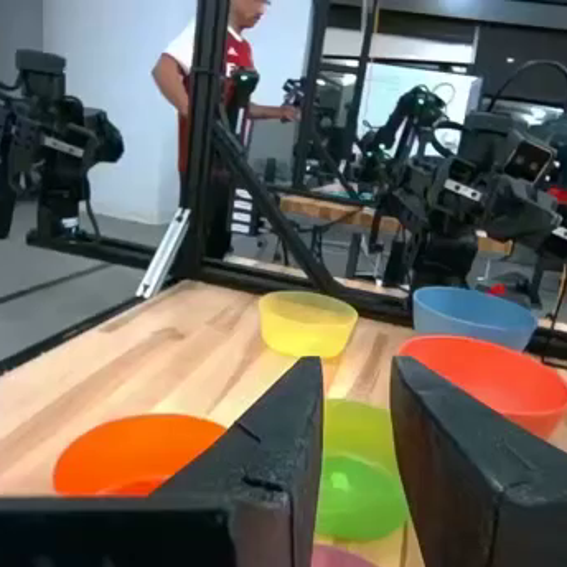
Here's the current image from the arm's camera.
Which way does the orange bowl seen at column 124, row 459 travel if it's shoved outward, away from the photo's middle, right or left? left
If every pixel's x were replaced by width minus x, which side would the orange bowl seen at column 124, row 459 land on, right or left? right
